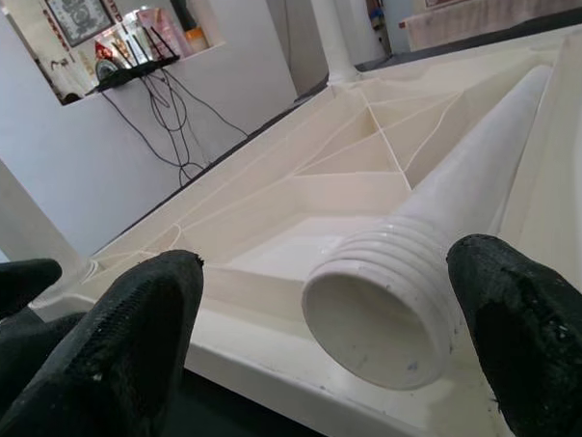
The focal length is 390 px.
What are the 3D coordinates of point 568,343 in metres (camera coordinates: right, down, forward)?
(0.042, 0.019, 0.060)

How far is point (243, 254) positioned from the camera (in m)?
0.316

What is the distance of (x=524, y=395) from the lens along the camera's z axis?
7.0 cm

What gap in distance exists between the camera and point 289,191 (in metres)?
0.334

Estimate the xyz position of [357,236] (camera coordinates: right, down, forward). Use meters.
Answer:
(0.020, 0.005, 0.118)

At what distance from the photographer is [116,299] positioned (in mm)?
71

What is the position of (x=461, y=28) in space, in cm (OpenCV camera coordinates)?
(52.5, -58.7, 120.9)

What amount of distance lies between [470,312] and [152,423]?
0.226 feet

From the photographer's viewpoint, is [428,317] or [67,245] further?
[67,245]

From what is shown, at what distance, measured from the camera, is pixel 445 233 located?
126mm

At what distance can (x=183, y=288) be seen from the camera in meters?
0.086

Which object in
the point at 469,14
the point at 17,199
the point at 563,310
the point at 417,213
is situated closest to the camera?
the point at 563,310

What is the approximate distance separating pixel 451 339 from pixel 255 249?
22.7 centimetres

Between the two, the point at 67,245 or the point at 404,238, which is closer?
the point at 404,238

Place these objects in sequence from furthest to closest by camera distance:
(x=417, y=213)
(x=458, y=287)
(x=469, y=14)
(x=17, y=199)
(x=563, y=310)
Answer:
(x=469, y=14)
(x=17, y=199)
(x=417, y=213)
(x=458, y=287)
(x=563, y=310)

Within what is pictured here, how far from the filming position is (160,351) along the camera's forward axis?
74 millimetres

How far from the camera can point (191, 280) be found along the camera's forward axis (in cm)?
9.2

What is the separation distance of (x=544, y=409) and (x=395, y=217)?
0.075m

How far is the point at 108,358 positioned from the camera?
2.40 inches

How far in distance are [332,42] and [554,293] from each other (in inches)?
23.79

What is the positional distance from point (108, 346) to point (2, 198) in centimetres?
31.0

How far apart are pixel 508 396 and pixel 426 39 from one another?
4.591 feet

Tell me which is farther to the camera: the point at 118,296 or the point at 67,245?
the point at 67,245
